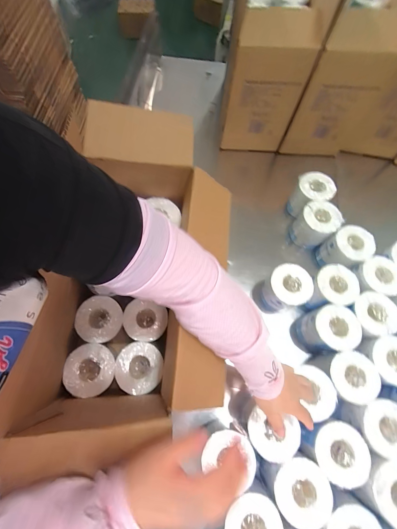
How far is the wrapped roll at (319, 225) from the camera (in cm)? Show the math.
Edges: (294, 244), (334, 205)
Real span ≈ 16.2 cm
Span in the image = √((334 − 294)² + (244 − 205)²) = 56 px
Focal length ≈ 250 px
Depth = focal length × real span ÷ span in the image = 250 × 16.2 ÷ 56 = 72.3 cm
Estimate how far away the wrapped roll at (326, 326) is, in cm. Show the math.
Edges: (290, 329), (362, 329)
Real span ≈ 17.9 cm
Span in the image = 362 − 290 = 72 px
Depth = focal length × real span ÷ span in the image = 250 × 17.9 ÷ 72 = 62.2 cm
